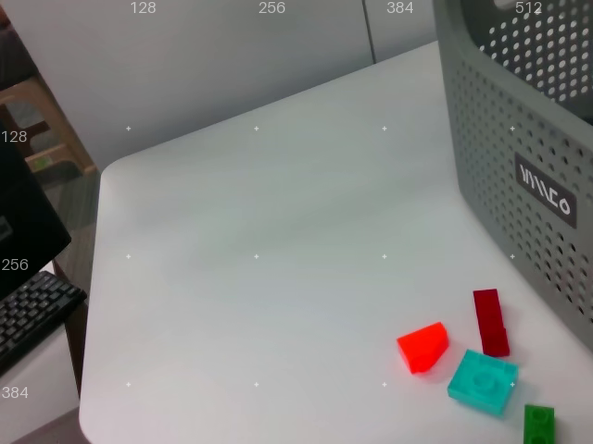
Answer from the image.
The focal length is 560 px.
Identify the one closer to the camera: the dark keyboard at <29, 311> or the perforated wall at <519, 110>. The perforated wall
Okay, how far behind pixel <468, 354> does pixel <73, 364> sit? 408 mm
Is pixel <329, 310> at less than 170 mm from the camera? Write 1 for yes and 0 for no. 0
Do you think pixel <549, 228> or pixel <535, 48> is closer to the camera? Pixel <549, 228>
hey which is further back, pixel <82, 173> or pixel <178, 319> Pixel <82, 173>
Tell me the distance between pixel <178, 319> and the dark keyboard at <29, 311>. 470 mm
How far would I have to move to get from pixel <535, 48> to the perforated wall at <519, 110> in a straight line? 186 mm
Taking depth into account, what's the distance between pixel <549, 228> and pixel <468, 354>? 90 mm
